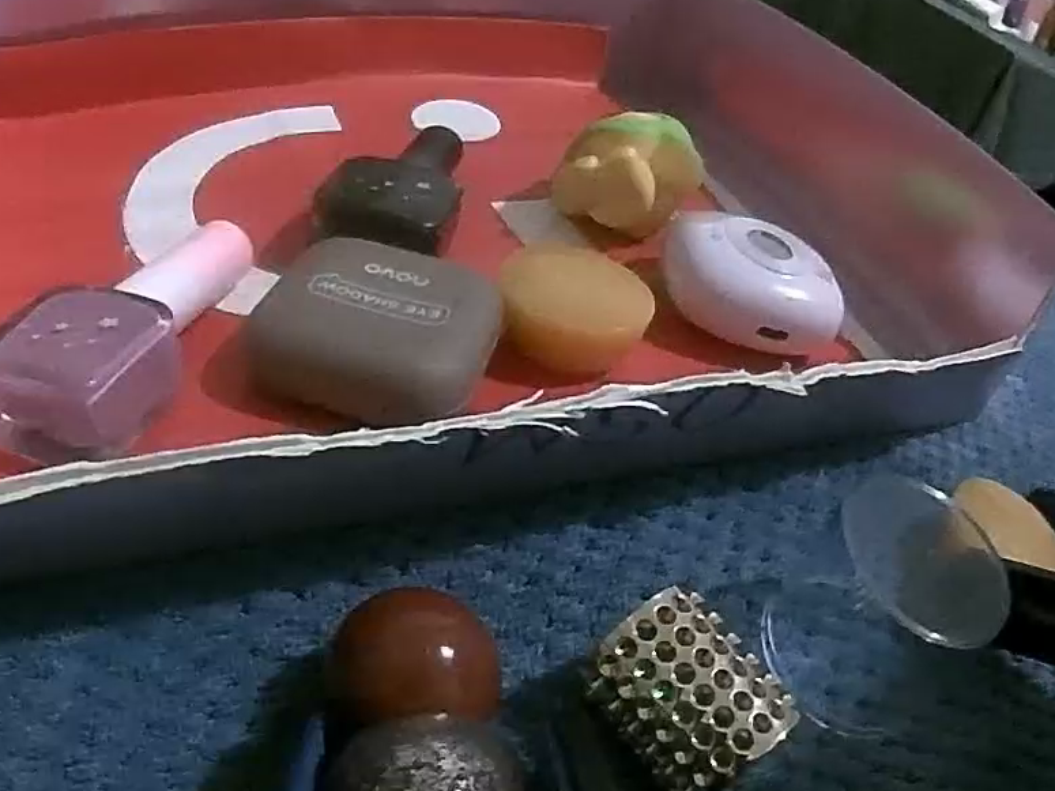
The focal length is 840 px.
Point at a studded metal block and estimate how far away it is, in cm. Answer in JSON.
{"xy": [679, 688], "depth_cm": 11.7}
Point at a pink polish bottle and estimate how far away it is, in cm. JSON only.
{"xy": [67, 380], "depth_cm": 13.9}
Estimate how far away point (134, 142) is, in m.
0.24
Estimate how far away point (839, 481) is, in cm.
18.6
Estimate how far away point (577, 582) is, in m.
0.15
